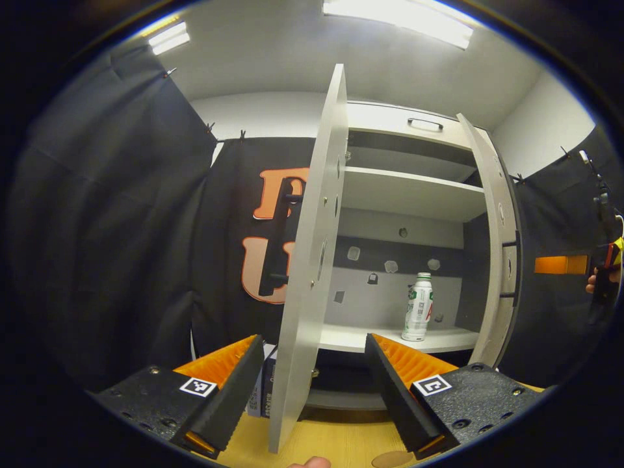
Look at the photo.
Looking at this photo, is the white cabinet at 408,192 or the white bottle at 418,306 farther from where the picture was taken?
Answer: Farther: the white cabinet
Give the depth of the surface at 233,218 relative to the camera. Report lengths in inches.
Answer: Close to 36.6 in.
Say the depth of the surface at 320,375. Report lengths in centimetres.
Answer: Maybe 50.0 cm.
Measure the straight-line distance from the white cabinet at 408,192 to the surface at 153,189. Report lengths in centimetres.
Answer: They're about 83.9 cm apart.
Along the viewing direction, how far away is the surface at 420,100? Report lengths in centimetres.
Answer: Looks like 136.7 cm.
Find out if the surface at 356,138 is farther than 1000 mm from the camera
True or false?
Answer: False
